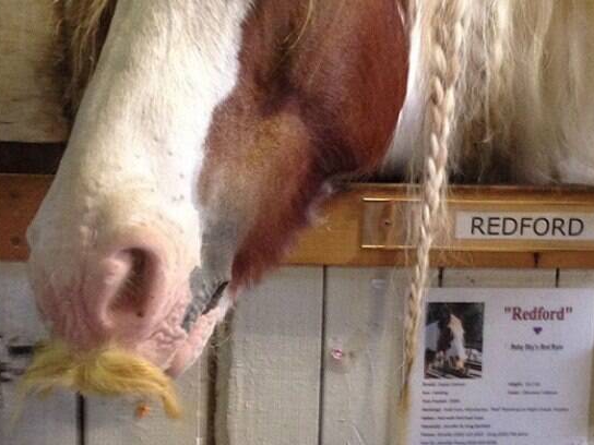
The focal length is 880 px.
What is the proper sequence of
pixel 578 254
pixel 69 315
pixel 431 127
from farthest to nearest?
pixel 578 254
pixel 431 127
pixel 69 315

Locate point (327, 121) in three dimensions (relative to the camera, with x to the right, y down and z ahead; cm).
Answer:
(2, -6, 52)

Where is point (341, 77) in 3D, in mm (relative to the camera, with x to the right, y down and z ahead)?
(26, -85, 516)

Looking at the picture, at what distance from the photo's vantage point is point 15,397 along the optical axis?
644 mm

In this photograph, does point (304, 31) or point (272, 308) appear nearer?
point (304, 31)

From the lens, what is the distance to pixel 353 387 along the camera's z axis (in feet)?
2.19

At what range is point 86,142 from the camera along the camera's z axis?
451mm

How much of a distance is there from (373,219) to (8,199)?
0.83 feet

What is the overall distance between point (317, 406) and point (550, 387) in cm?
18

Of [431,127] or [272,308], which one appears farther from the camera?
[272,308]

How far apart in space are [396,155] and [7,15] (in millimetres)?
291

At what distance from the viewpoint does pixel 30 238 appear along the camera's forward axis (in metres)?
0.46

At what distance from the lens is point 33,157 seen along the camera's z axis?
2.23ft

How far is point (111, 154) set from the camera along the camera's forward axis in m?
0.44

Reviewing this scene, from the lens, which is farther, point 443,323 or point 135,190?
point 443,323

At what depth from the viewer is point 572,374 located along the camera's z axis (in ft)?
2.23

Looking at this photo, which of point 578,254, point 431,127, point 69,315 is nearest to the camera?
point 69,315

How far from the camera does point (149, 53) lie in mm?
465

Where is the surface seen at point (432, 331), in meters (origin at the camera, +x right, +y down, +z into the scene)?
(0.10, 0.08, 0.66)

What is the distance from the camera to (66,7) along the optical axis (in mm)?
608

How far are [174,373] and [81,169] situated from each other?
129 millimetres

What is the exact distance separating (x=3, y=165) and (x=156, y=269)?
0.96ft

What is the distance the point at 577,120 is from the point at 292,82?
0.23 m
